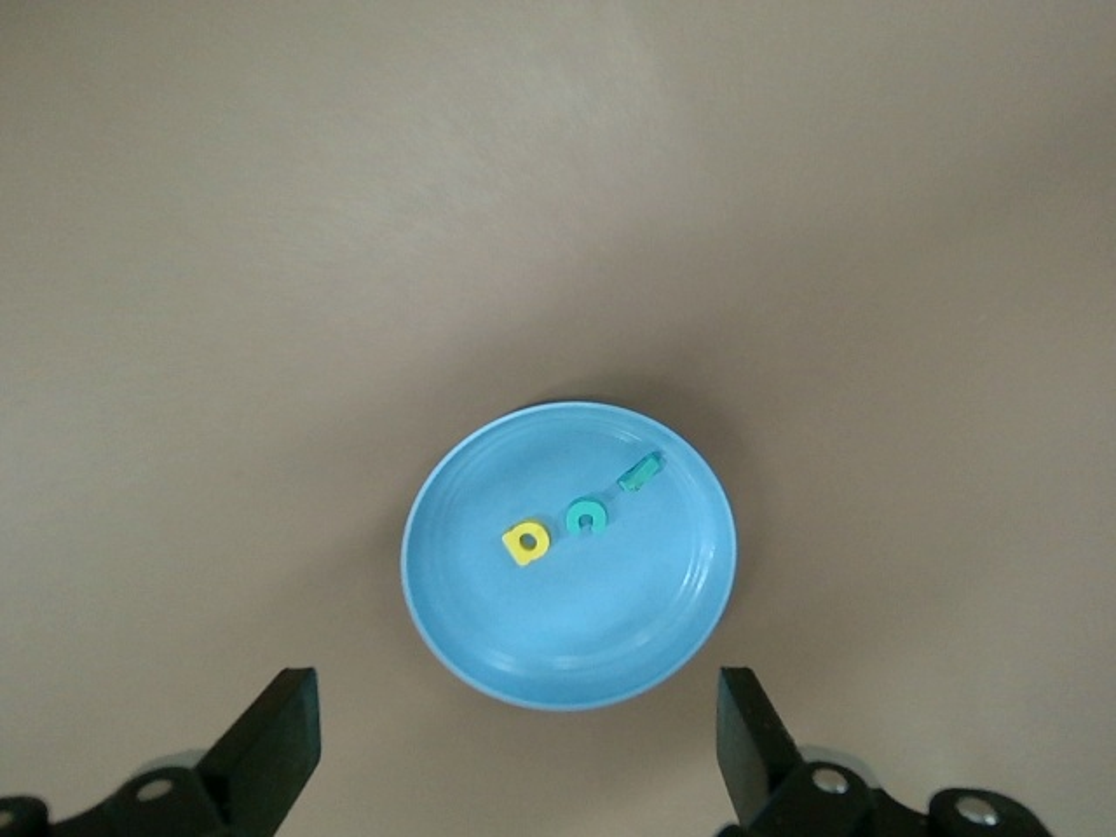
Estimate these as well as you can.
Tell me how wide the blue plate at 579,628 is.
About 7.7 inches.
